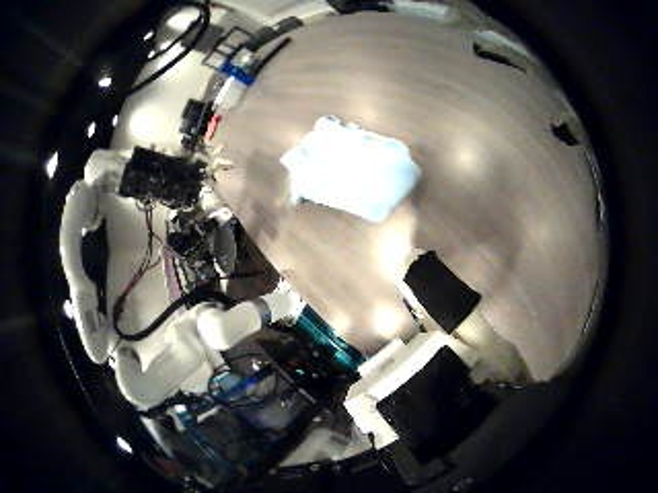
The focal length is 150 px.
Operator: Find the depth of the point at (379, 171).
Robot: About 0.234 m.
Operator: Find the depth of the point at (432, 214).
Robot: About 0.241 m.
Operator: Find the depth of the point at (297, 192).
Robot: About 0.324 m.
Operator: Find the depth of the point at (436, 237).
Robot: About 0.240 m.
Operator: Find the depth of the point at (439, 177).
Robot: About 0.229 m.
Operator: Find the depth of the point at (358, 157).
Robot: About 0.245 m.
